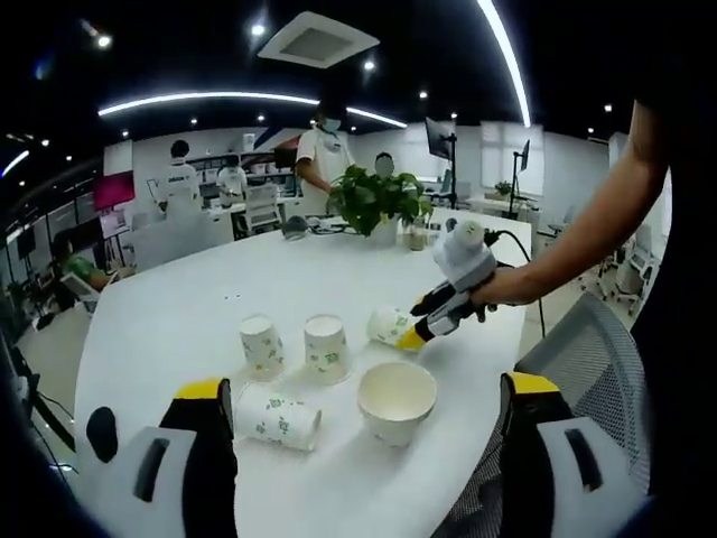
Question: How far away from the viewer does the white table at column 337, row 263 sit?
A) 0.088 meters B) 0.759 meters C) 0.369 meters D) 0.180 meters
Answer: B) 0.759 meters

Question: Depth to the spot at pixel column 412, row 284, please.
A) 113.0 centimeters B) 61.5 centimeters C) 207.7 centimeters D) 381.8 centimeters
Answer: B) 61.5 centimeters

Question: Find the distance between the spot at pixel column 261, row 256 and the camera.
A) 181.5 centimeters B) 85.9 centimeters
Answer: B) 85.9 centimeters

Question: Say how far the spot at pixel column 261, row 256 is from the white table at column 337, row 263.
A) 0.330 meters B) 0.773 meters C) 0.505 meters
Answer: A) 0.330 meters

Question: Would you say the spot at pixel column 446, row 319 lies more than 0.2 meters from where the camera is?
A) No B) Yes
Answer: B) Yes

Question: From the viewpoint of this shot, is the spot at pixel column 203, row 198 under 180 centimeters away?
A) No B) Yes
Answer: A) No

